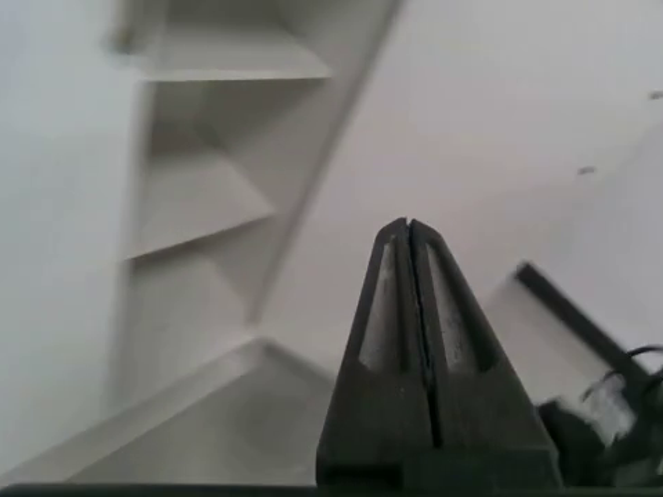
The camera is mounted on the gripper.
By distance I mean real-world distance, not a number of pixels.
Input: dist the point at (659, 269) to the point at (619, 278)? Round it.
Output: ~3 inches
Input: Where along the depth axis is the point at (656, 253), counting from the camera? Round it.
Output: ~36 inches
Input: In three-dimensional space, how far apart are the point at (656, 253) and the point at (620, 262)? Round it.
Output: ~3 inches
Input: What is the depth value of the point at (619, 278)? Round it.
Output: ~39 inches
